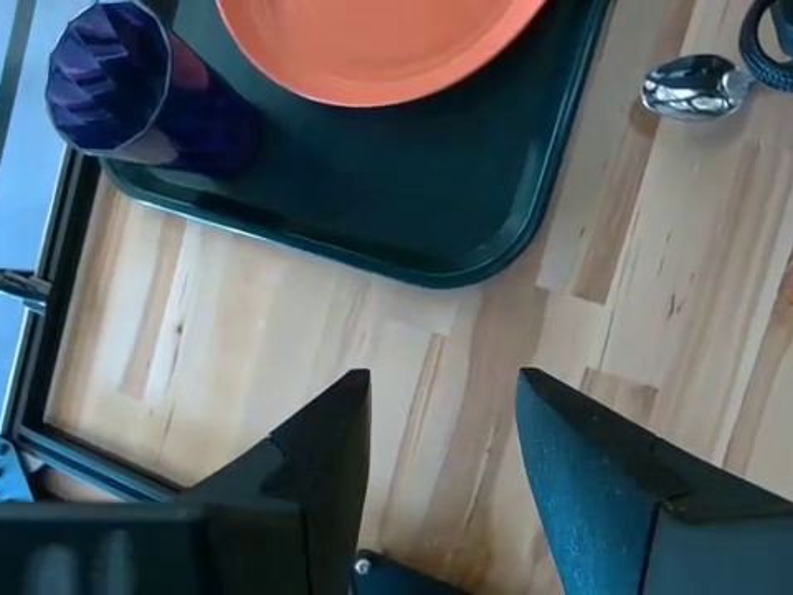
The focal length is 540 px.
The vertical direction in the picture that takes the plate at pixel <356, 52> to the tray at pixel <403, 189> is down.
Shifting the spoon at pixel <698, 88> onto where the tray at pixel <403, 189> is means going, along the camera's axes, 16.9 cm left, 4.6 cm down and 6.2 cm forward.
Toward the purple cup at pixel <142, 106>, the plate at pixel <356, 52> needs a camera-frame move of 11.5 cm left, 6.3 cm down and 7.0 cm back.
